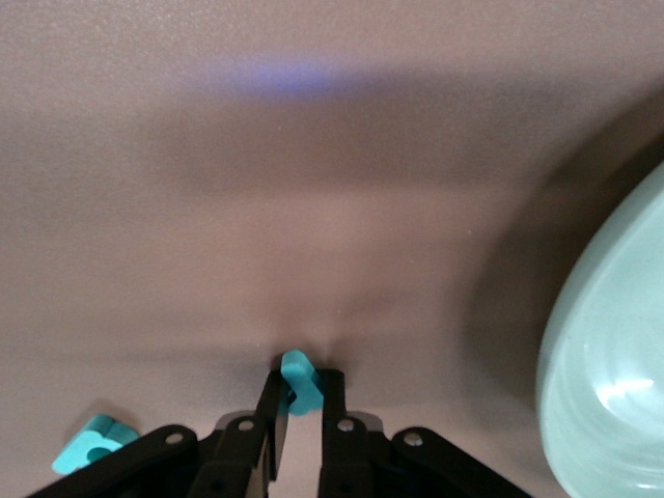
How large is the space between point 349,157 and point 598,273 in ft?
0.248

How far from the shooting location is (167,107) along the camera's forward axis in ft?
0.369

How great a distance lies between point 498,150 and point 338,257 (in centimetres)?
6.0

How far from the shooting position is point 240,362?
5.99 inches

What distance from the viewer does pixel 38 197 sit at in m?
0.122

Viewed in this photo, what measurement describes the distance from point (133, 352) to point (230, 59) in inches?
4.29

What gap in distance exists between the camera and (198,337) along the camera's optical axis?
14.7 centimetres

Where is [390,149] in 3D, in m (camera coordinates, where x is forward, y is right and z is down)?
(0.120, 0.017, -0.030)

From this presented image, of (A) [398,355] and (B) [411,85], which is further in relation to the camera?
(A) [398,355]

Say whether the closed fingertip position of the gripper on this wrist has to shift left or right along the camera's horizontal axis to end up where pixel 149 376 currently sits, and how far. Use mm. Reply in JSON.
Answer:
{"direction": "left", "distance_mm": 60}

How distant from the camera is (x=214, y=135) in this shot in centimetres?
11.6

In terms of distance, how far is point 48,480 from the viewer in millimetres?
177

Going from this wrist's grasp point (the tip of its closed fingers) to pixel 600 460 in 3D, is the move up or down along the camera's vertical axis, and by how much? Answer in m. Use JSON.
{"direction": "down", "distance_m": 0.026}

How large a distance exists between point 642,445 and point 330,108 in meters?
0.187

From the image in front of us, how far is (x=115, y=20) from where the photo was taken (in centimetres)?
10.3

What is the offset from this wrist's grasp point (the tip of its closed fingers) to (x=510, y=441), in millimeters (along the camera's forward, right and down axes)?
(9, 88, 23)

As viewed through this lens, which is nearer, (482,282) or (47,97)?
(47,97)

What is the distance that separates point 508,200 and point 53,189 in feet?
0.464

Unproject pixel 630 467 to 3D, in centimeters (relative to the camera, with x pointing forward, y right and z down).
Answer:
(16.8, 12.5, 9.1)

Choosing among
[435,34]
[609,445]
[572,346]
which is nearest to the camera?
[435,34]

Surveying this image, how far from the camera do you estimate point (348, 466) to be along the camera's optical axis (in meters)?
0.093

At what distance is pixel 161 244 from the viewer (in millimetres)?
130

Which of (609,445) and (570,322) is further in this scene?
(609,445)

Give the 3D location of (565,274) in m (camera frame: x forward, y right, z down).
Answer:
(0.139, 0.080, 0.008)

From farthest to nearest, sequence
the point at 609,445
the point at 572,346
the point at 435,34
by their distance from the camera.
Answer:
the point at 609,445 → the point at 572,346 → the point at 435,34

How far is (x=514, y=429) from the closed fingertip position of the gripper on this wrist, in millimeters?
89

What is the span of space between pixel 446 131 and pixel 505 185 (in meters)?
0.026
